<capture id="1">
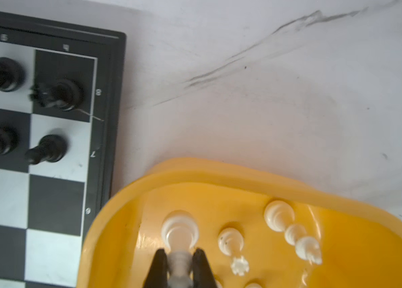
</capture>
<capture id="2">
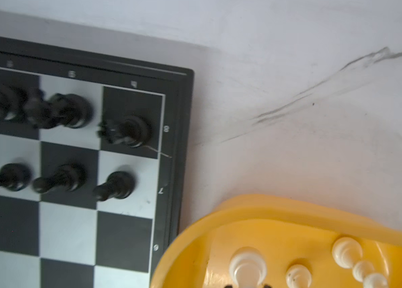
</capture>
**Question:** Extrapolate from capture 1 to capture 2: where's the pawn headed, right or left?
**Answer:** right

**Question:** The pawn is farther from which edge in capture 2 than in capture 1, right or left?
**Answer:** left

